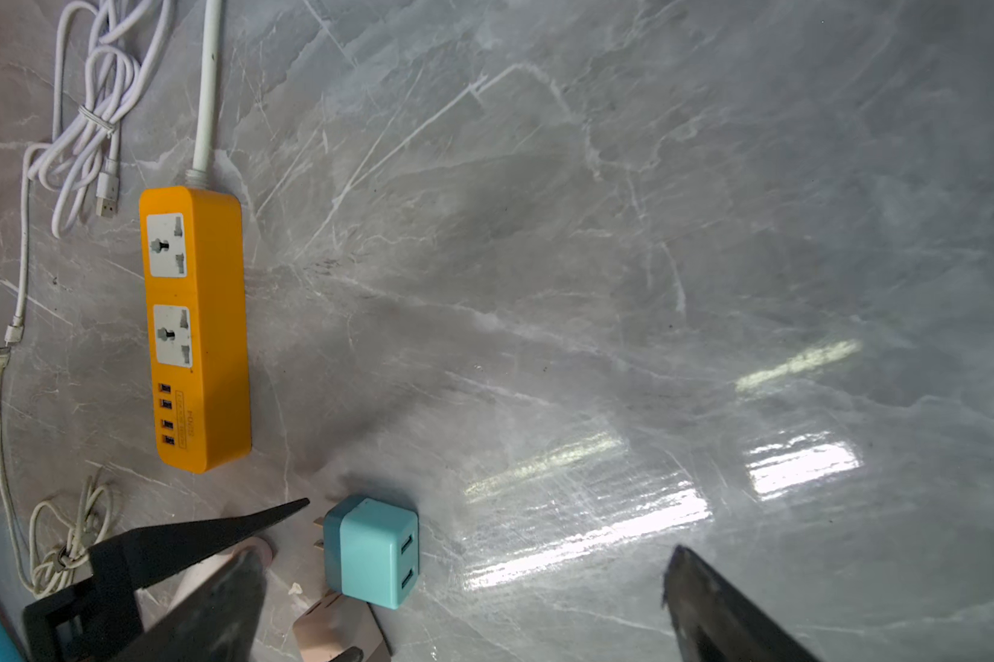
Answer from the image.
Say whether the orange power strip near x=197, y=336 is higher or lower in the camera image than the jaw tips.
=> higher
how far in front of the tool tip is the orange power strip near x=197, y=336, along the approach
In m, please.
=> 0.148
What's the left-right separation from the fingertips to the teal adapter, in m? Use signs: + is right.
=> -0.047
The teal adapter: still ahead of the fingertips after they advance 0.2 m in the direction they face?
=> no
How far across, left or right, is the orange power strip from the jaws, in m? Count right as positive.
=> -0.157
